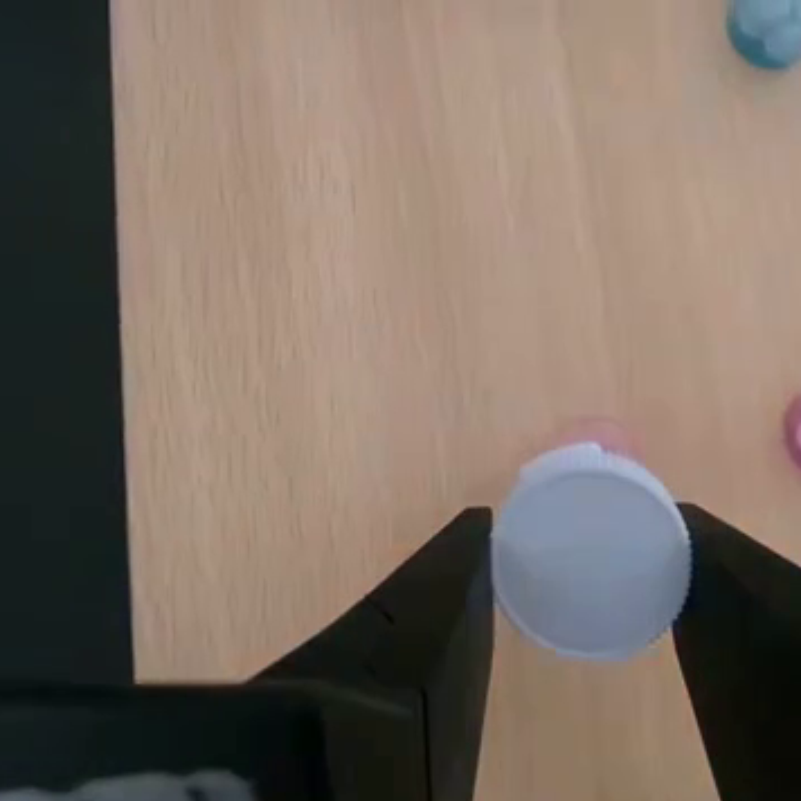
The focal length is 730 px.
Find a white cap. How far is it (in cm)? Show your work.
Pixel: (588, 532)
Endpoints: (498, 514), (686, 595)
Span in the image = sqrt((686 - 498)^2 + (595 - 514)^2) = 205 px
Physical span: about 2.6 cm
Depth = focal length * physical span / span in the image = 730 * 2.6 / 205 = 9.3 cm
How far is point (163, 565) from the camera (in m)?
0.141
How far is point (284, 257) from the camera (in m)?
0.157
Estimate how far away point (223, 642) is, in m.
0.140
